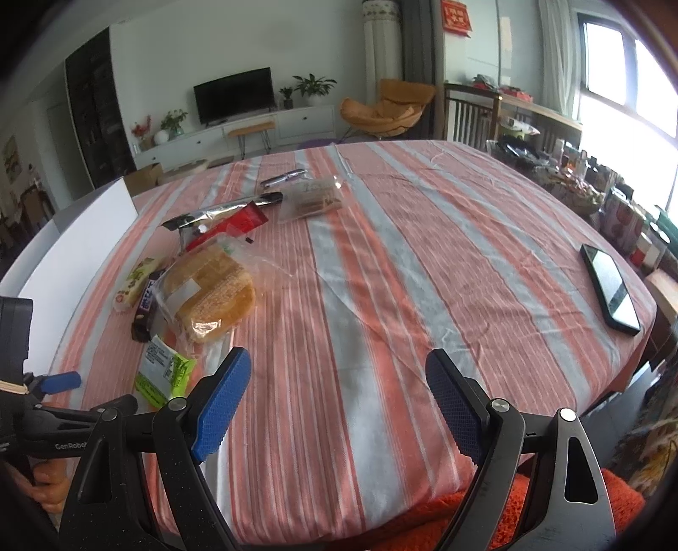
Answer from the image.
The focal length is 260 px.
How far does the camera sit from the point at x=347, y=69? about 2348 mm
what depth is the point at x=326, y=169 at about 536 mm
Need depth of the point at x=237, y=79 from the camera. about 2165 mm
